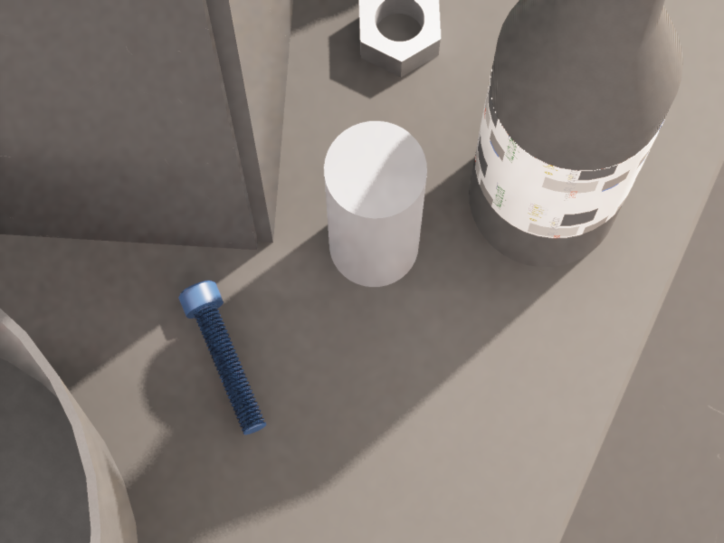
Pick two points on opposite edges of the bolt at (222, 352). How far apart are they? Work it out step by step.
Physical size: about 6.2 cm
Opposite edges: (194, 284), (256, 431)
Apparent size = sqrt((256 - 194)^2 + (431 - 284)^2) = 160 px
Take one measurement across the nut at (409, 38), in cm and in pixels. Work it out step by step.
Physical size: about 3.2 cm
Opposite edges: (360, 38), (440, 38)
Apparent size = 440 - 360 = 80 px
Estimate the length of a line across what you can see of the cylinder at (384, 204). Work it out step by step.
Physical size: about 3.4 cm
Opposite edges: (327, 204), (423, 204)
Apparent size = 423 - 327 = 96 px
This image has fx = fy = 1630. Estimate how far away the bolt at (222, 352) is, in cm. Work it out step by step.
Depth = focal length * physical size / apparent size = 1630 * 6.2 / 160 = 63.2 cm
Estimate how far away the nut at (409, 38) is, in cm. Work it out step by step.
Depth = focal length * physical size / apparent size = 1630 * 3.2 / 80 = 65.2 cm
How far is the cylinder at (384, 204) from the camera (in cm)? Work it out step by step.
Depth = focal length * physical size / apparent size = 1630 * 3.4 / 96 = 57.7 cm
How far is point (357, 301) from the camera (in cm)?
64.2
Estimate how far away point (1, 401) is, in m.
0.627
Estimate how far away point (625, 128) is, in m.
0.508
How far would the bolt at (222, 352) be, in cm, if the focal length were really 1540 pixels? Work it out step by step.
Depth = focal length * physical size / apparent size = 1540 * 6.2 / 160 = 59.7 cm
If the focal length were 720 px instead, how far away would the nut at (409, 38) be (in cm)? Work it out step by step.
Depth = focal length * physical size / apparent size = 720 * 3.2 / 80 = 28.8 cm
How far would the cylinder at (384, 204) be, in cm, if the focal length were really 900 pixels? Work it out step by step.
Depth = focal length * physical size / apparent size = 900 * 3.4 / 96 = 31.9 cm
